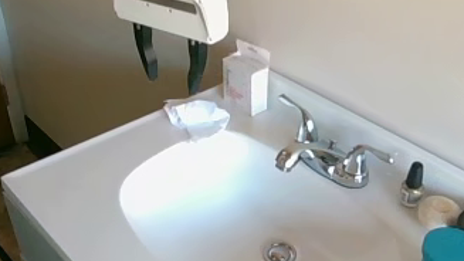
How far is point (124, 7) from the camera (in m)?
0.847
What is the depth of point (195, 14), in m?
0.765
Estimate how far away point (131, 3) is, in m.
0.834
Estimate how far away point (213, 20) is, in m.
0.757
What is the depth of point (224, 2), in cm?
76.9
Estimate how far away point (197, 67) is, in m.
0.829
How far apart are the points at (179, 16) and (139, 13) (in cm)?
8.3
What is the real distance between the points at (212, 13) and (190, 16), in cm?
3.7
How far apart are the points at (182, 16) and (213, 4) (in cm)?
5.5
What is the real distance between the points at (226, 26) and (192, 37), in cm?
5.1
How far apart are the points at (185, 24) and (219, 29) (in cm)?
5.2
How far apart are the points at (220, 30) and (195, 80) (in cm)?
10.1
